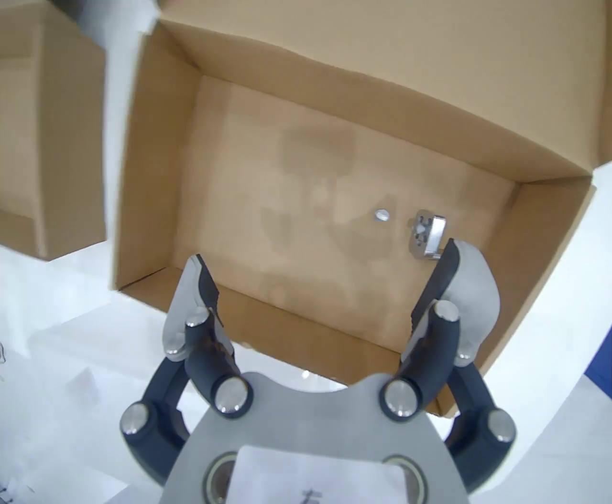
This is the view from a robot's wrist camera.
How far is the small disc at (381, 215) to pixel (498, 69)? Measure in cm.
They're about 12.5 centimetres apart.

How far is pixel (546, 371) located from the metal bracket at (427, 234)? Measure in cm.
22.8 centimetres

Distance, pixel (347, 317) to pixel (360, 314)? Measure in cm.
I get 1.4 centimetres.

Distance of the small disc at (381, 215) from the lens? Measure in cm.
Roughly 21.4 centimetres.

